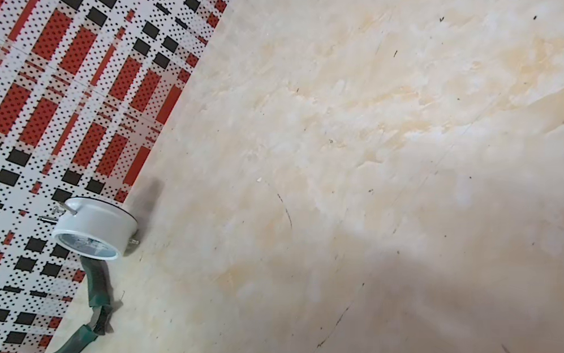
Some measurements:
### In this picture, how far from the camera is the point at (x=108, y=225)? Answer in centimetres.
about 54.9 centimetres

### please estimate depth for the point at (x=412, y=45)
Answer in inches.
about 12.8 inches

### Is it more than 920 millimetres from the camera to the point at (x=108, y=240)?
nope

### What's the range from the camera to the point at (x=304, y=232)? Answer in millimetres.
about 338 millimetres

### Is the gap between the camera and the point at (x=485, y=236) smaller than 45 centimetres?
yep

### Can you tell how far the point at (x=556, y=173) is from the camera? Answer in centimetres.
about 19.3 centimetres

